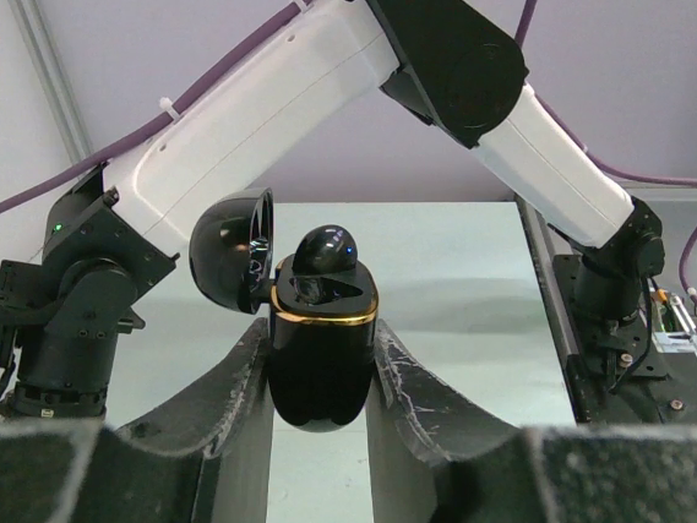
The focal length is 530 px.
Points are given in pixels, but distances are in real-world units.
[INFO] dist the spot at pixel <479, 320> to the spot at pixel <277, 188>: 17 inches
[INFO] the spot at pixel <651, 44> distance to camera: 28 inches
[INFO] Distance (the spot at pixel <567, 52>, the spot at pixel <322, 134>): 14 inches
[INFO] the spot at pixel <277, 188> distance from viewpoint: 35 inches
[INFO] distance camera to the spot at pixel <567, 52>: 28 inches
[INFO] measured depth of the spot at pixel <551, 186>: 16 inches
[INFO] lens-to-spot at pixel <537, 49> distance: 28 inches
